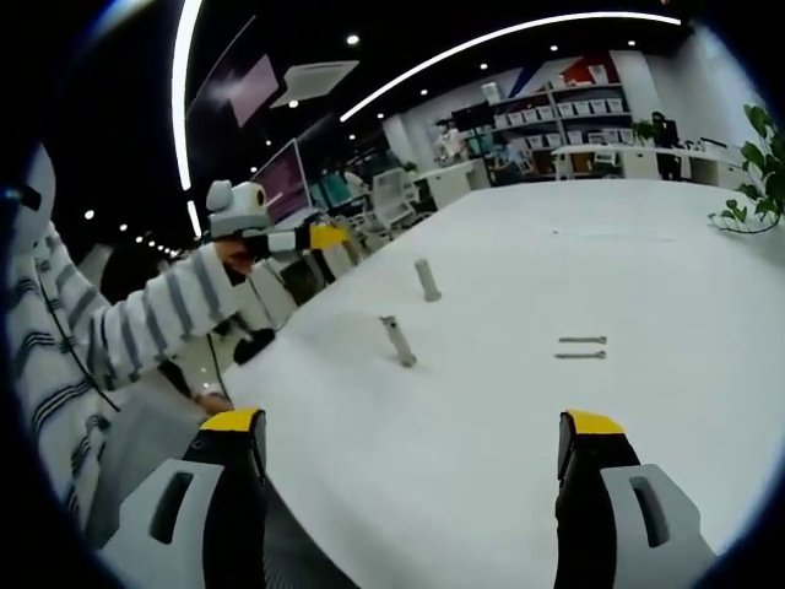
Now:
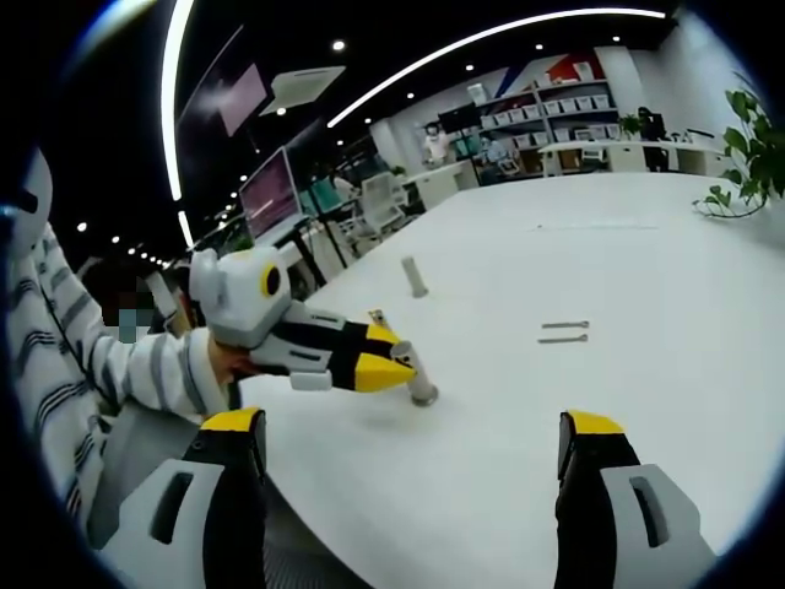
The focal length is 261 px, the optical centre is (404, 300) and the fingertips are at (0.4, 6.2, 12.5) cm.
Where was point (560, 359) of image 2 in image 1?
[578, 375]
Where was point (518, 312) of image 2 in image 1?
[534, 323]
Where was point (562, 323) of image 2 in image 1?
[579, 338]
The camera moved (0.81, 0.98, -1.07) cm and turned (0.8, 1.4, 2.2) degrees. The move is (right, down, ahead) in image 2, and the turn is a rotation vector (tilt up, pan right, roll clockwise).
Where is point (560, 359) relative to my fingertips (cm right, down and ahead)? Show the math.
Match in image 1: (578, 375)
Lens distortion: too large to triangulate
Estimated depth ≈ 20.5 cm
Right of the camera ≈ 14.4 cm
Down from the camera ≈ 5.4 cm
From the fingertips = (right, down, depth) - fingertips = (14.4, 5.4, 20.5) - (0.4, 6.2, 12.5) = (14.0, -0.8, 8.0) cm
Between the fingers? no
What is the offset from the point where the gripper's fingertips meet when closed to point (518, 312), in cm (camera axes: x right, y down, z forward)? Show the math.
Match in image 1: (534, 323)
Lens distortion: small
Without the rotation = (534, 323) rotated by (-0.8, -1.4, -2.2) degrees = (527, 322)
Shift in y = 322 - 312 = 10 px
Pixels from centre = 322 - 300 = 22 px
Depth = (focal length · move down - pixels from centre · move ahead) / shift = (261 · 0.98 - 22 · (-1.07)) / 10 = (255.78 - (-23.54)) / 10 = 279.32 / 10 = 27.9 cm
Right of the camera ≈ 13.0 cm
Down from the camera ≈ 1.3 cm
From the fingertips = (right, down, depth) - fingertips = (13.0, 1.3, 27.9) - (0.4, 6.2, 12.5) = (12.6, -4.9, 15.4) cm
Between the fingers? no
